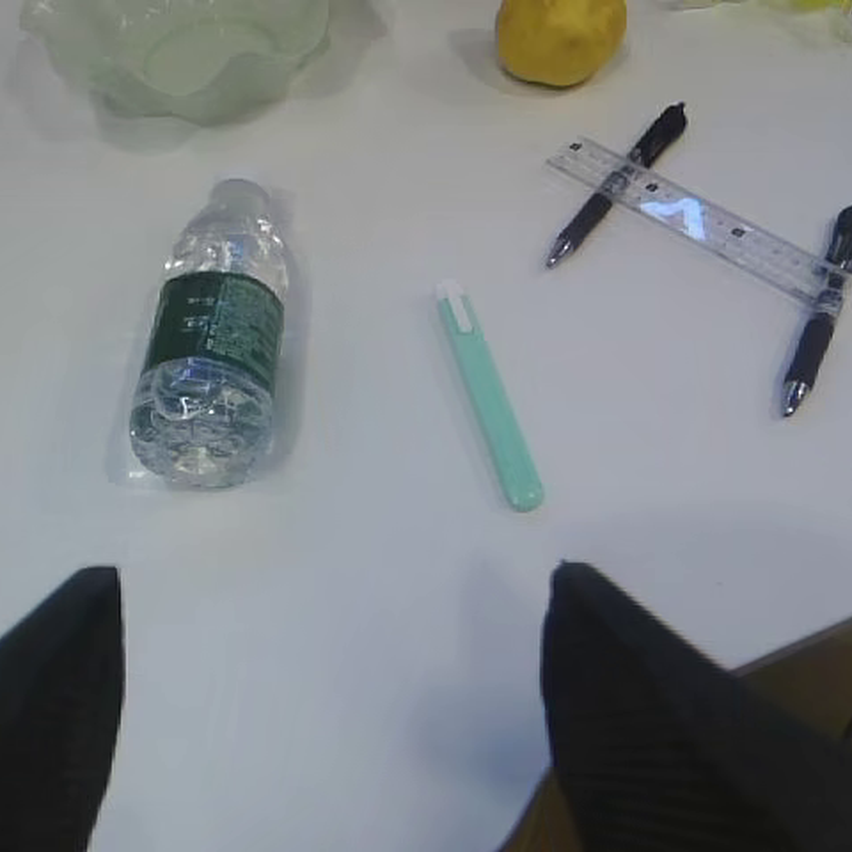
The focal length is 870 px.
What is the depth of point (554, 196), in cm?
47.7
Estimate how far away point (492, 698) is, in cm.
32.6
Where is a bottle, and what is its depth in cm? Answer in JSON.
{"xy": [201, 412], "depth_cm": 35.5}
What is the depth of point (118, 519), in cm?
39.1
